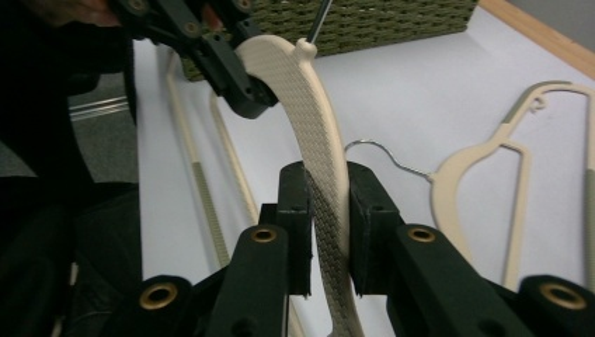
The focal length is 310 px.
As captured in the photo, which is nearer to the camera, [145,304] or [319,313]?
[145,304]

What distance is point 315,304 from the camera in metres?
0.201

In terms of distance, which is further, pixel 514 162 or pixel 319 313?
pixel 514 162

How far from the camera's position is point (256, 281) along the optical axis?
5.7cm

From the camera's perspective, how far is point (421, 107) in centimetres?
32.0

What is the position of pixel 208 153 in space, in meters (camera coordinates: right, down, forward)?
(-0.081, -0.013, 0.281)

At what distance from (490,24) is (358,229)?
48.3cm

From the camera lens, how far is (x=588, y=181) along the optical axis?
258mm

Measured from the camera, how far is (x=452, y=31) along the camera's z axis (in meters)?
0.407

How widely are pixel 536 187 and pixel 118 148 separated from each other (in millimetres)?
1325

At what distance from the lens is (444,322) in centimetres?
4.9

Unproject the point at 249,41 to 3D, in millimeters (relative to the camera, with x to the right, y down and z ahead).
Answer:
(-20, -52, 124)

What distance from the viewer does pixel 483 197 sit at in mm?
252

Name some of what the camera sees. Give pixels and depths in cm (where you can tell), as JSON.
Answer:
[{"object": "coat hanger", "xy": [302, 90]}, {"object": "olive woven basket", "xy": [365, 21], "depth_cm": 35.5}]

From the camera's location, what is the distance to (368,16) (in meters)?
0.350

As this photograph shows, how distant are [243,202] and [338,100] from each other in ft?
0.507

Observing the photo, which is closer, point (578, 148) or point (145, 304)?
point (145, 304)

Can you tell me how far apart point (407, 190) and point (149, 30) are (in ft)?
0.707
